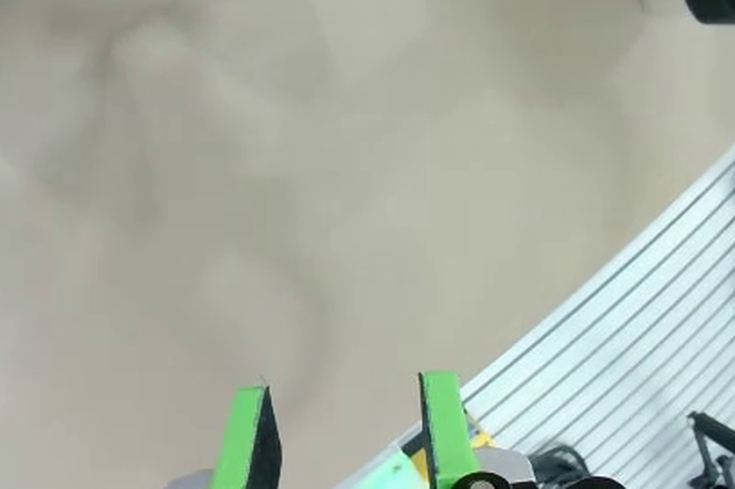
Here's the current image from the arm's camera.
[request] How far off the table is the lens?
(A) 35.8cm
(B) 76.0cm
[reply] A
